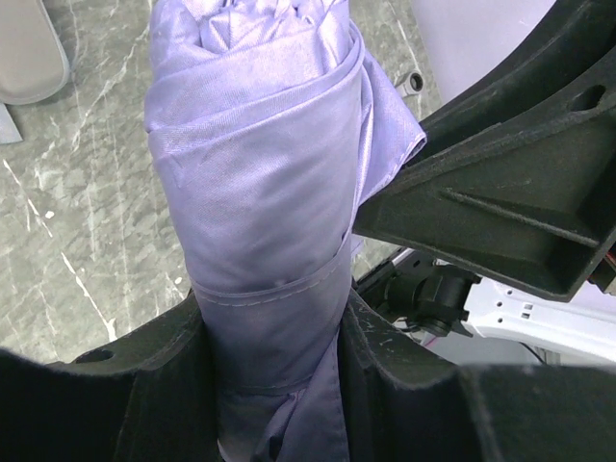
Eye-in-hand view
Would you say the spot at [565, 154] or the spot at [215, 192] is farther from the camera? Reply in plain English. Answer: The spot at [565, 154] is more distant.
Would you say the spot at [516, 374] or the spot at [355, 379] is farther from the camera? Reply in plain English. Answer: The spot at [355, 379] is more distant.
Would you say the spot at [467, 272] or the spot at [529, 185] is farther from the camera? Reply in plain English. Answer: The spot at [467, 272] is more distant.
